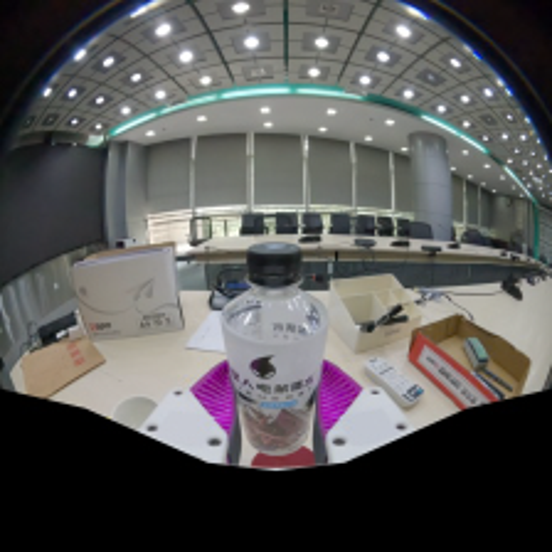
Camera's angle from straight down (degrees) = 73
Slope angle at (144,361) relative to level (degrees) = 0
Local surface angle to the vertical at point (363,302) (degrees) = 1
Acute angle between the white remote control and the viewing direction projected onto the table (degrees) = 24
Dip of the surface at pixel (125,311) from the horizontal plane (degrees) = 89
